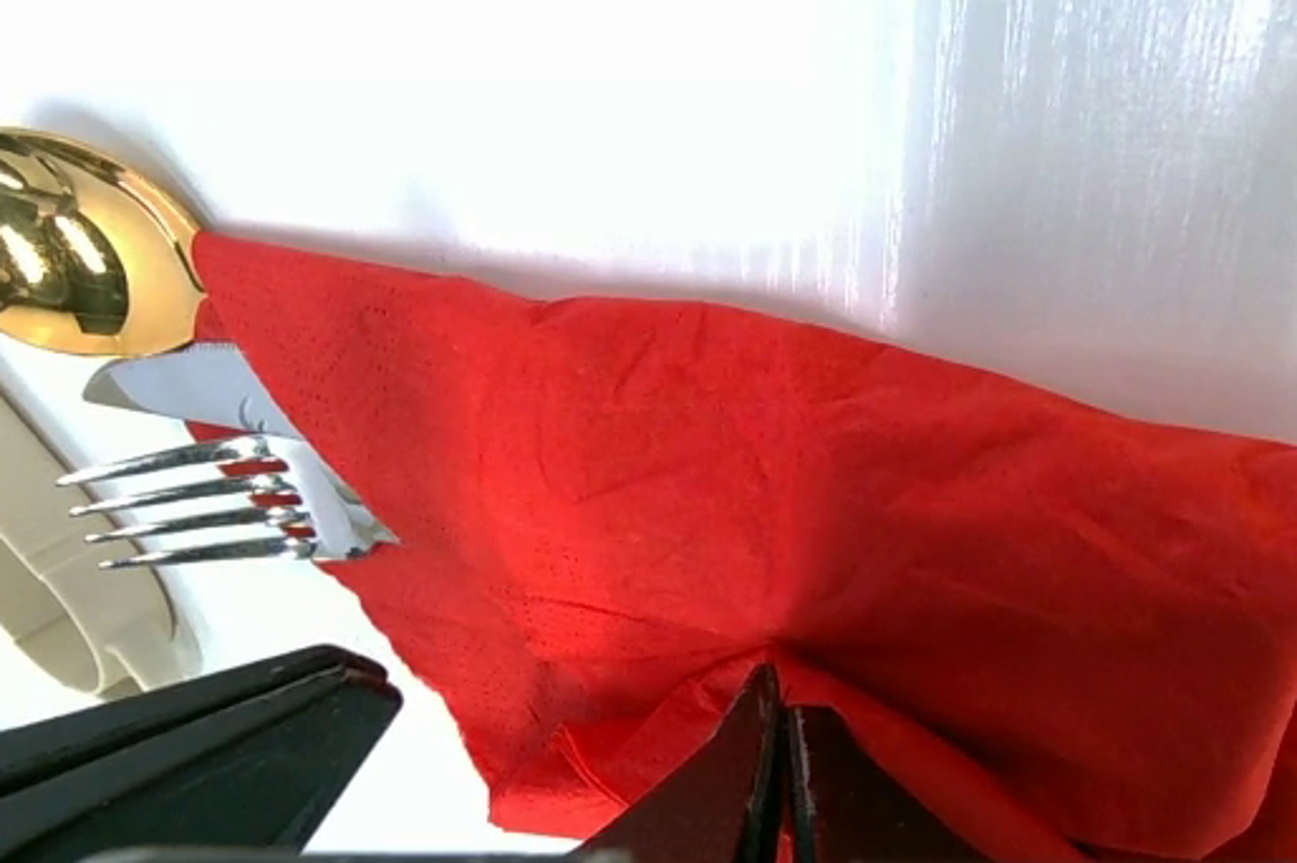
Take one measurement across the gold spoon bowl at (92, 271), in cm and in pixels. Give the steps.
Actual span ~ 3.4 cm
Opposite edges: (95, 150), (95, 354)
Span in the image = 354 - 150 = 204 px
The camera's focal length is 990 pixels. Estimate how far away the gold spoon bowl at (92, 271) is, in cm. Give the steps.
Distance = focal length * actual span / span in the image = 990 * 3.4 / 204 = 16.5 cm
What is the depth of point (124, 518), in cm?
22.2
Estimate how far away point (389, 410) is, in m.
0.152
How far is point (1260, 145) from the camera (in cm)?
9.1
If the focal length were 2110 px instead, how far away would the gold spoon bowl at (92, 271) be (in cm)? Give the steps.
Distance = focal length * actual span / span in the image = 2110 * 3.4 / 204 = 35.2 cm
